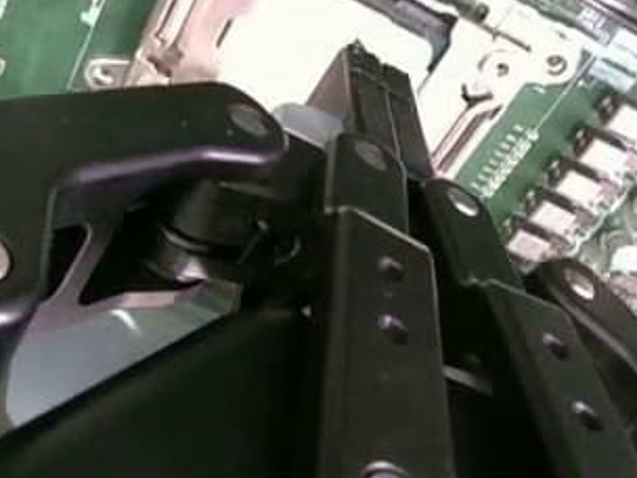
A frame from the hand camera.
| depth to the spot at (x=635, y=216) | 21.7 centimetres |
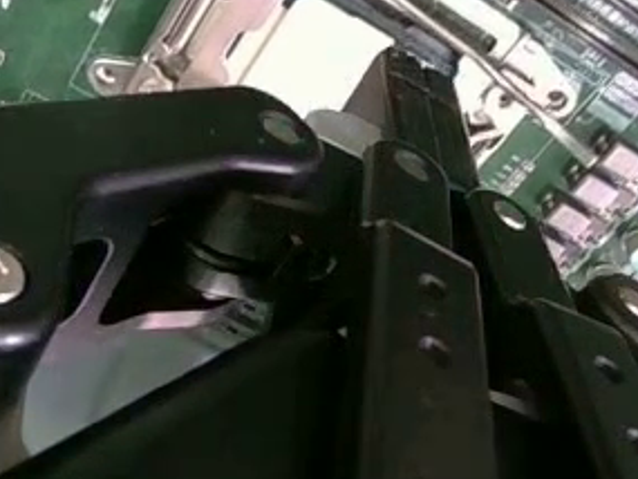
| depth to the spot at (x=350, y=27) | 19.5 centimetres |
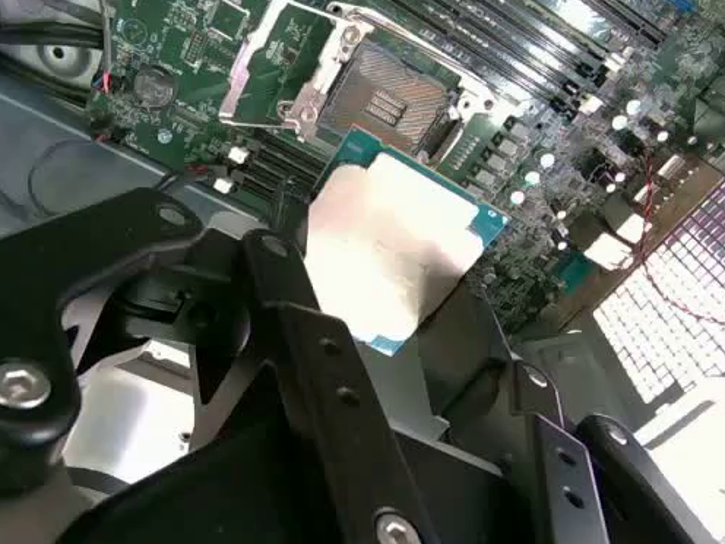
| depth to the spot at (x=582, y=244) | 34.5 centimetres |
